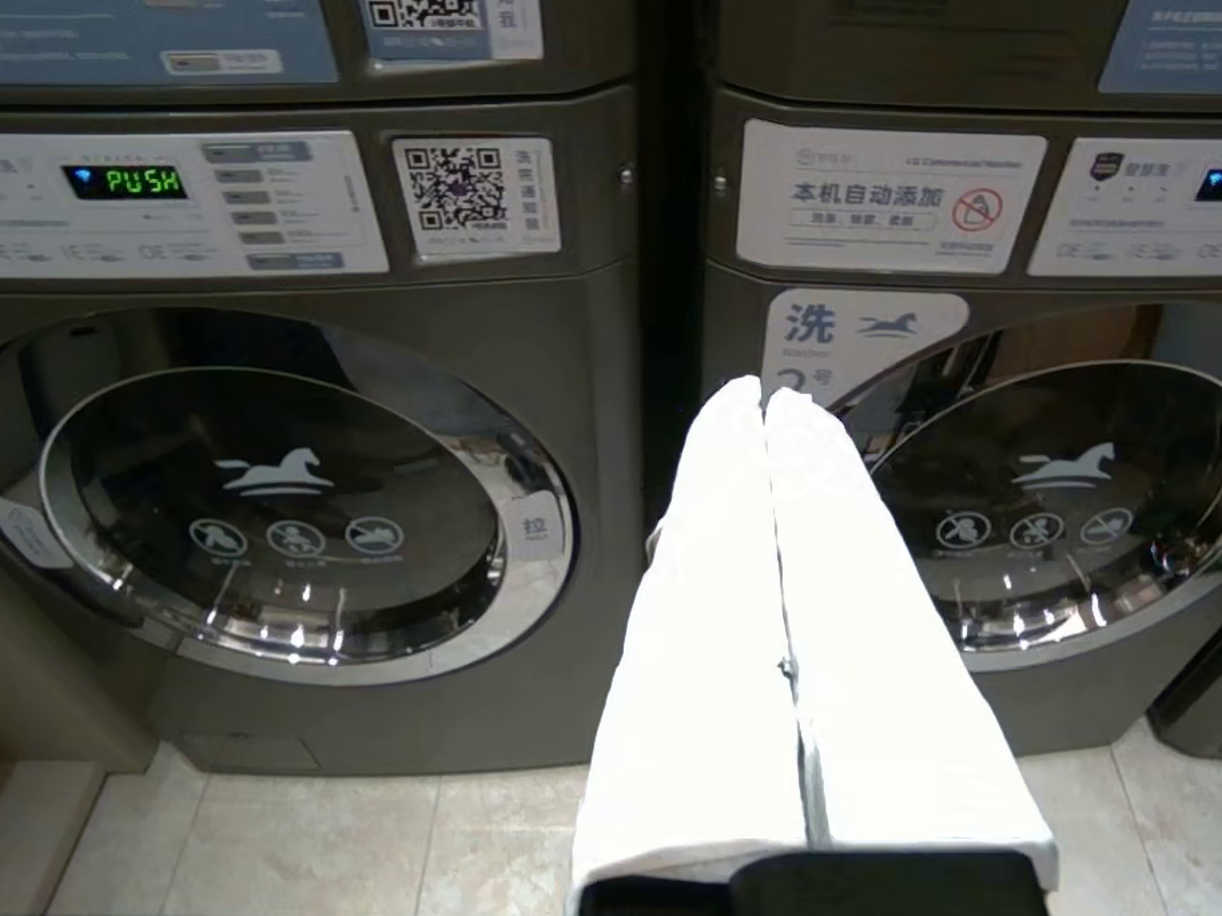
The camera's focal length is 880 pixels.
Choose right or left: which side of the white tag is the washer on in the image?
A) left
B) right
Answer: B) right
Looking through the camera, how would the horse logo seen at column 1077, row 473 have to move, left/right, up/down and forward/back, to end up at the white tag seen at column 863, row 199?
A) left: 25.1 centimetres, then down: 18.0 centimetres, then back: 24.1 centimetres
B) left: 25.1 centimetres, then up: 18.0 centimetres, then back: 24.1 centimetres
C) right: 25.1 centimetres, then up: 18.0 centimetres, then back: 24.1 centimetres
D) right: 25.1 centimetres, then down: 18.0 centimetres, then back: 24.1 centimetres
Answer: B) left: 25.1 centimetres, then up: 18.0 centimetres, then back: 24.1 centimetres
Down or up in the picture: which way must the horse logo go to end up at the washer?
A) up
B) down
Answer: A) up
